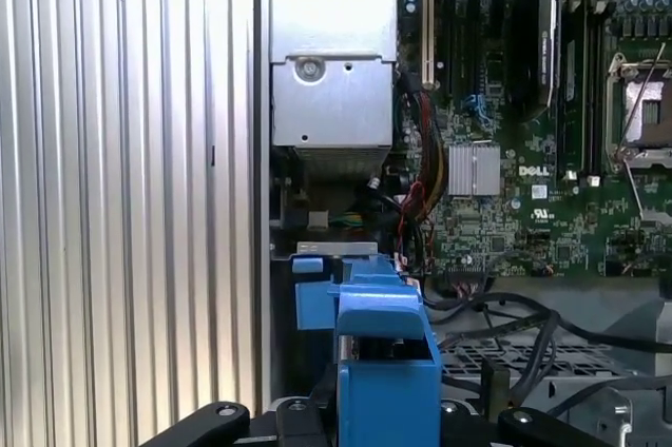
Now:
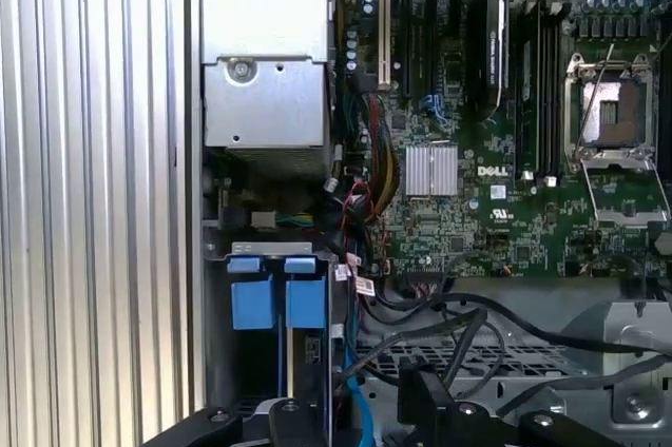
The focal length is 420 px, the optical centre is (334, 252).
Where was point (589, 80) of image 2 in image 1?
[631, 80]
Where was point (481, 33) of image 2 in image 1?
[532, 32]
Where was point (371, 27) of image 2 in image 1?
[414, 26]
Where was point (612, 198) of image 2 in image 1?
[653, 198]
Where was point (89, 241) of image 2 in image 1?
[126, 241]
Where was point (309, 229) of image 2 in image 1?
[358, 229]
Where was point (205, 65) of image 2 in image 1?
[273, 64]
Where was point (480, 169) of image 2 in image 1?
[521, 168]
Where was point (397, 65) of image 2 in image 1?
[440, 65]
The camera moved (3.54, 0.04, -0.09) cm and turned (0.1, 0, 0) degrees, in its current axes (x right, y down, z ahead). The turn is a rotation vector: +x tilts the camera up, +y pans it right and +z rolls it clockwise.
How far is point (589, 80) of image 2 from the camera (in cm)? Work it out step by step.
In image 1: (631, 80)
Lens distortion: small
Without the rotation = (631, 80) rotated by (-0.1, 0, 0) degrees = (631, 81)
Disparity in x = 631 − 589 = 42 px
Pixels from centre = 631 − 334 = 297 px
Depth = (focal length × move right − pixels from centre × move ahead) ÷ disparity = (420 × 3.54 − 297 × (-0.09)) ÷ 42 = (1486.8 − (-26.73)) ÷ 42 = 1513.53 ÷ 42 = 36.0 cm
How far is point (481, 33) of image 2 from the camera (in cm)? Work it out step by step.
In image 1: (532, 32)
Lens distortion: small
Without the rotation = (532, 32) rotated by (-0.1, 0, 0) degrees = (532, 33)
Disparity in x = 532 − 481 = 51 px
Pixels from centre = 532 − 334 = 198 px
Depth = (focal length × move right − pixels from centre × move ahead) ÷ disparity = (420 × 3.54 − 198 × (-0.09)) ÷ 51 = (1486.8 − (-17.82)) ÷ 51 = 1504.62 ÷ 51 = 29.5 cm
